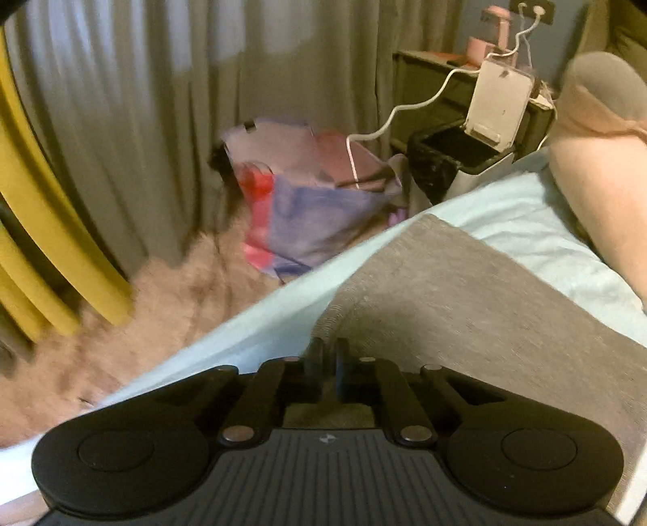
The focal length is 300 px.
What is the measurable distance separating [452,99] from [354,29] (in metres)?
0.34

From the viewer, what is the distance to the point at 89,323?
0.73 metres

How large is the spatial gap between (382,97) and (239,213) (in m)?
0.57

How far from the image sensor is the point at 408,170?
62.4 cm

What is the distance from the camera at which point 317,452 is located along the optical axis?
0.170 ft

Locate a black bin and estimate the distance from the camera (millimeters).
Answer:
(452, 161), 514 millimeters

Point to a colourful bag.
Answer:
(307,214)

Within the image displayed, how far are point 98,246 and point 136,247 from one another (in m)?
0.12

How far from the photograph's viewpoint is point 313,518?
3.6cm

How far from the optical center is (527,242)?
0.20m

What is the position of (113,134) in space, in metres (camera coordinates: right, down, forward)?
(-0.480, -0.315, 0.483)

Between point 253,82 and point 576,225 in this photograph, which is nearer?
point 576,225

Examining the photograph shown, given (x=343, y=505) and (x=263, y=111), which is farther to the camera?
(x=263, y=111)

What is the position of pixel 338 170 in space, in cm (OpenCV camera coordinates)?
(1.8, -23.5, 64.4)

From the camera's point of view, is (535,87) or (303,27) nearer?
(535,87)

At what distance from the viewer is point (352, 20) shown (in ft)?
1.99

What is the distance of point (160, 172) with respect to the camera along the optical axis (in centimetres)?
60.0

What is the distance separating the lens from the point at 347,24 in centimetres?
60.4

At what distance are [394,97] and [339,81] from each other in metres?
0.20

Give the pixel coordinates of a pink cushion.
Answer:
[598, 161]

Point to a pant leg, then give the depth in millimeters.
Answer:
(464,316), 167 millimeters
